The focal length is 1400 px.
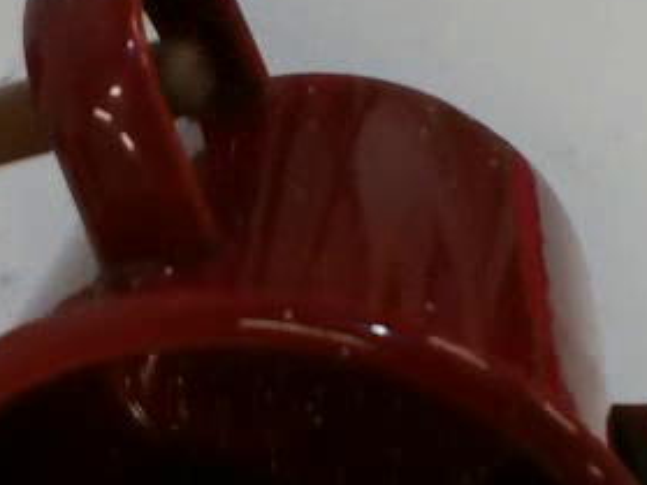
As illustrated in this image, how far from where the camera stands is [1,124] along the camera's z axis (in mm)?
168

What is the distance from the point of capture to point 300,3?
538 millimetres

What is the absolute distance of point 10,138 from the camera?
0.17 meters

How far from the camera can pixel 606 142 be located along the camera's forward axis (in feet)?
1.69

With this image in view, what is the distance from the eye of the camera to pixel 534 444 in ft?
0.41

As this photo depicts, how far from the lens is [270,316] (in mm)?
119

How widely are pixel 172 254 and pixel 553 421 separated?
0.04 meters

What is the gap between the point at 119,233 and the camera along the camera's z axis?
0.13 m

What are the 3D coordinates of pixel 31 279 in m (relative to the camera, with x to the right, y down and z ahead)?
(-0.099, 0.013, 0.480)

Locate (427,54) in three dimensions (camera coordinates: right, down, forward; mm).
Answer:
(39, -71, 529)

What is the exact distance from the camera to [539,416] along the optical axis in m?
0.12

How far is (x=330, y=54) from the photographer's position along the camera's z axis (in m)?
0.53

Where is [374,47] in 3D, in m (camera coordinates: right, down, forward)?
(0.019, -0.074, 0.530)
